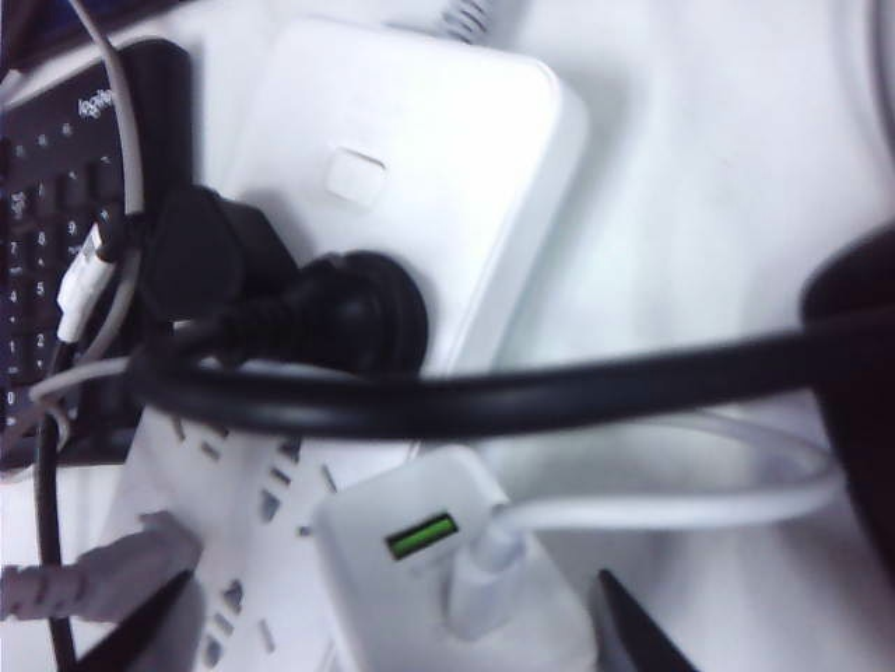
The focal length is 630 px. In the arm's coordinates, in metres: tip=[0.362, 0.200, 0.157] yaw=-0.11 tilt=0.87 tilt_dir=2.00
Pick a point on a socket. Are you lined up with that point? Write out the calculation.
Socket: at (231, 496)
Where the gripper would land if lowered straight down: (396, 581)
Offset right in the image ≈ -0.077 m
Offset up in the image ≈ 0.006 m
Image right, in the arm's axes = (cos(yaw), sin(yaw)) = (cos(-0.11), sin(-0.11)) = (0.994, -0.110)
Image up, in the arm's axes = (-sin(yaw), cos(yaw)) = (0.110, 0.994)
Move = offset right × image right + offset up × image up = -0.077 × (0.994, -0.110) + 0.006 × (0.110, 0.994) = (-0.076, 0.014) m
Goal = tip + move = (0.362, 0.200) + (-0.076, 0.014) = (0.286, 0.214) m
Distance to move = √((-0.076)² + 0.014²) = 0.077 m
Lined up (within 0.02 m)? 0.077 ≥ 0.02, so no
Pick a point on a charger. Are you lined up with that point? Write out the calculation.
Charger: at (435, 574)
Where the gripper would land if lowered straight down: (396, 581)
Offset right in the image ≈ 0.005 m
Offset up in the image ≈ 0.001 m
Image right, in the arm's axes = (cos(yaw), sin(yaw)) = (cos(-0.11), sin(-0.11)) = (0.994, -0.110)
Image up, in the arm's axes = (-sin(yaw), cos(yaw)) = (0.110, 0.994)
Move = offset right × image right + offset up × image up = 0.005 × (0.994, -0.110) + 0.001 × (0.110, 0.994) = (0.005, 0.000) m
Goal = tip + move = (0.362, 0.200) + (0.005, 0.000) = (0.367, 0.200) m
Distance to move = √(0.005² + 0.000²) = 0.005 m
Lined up (within 0.02 m)? 0.005 < 0.02, so yes
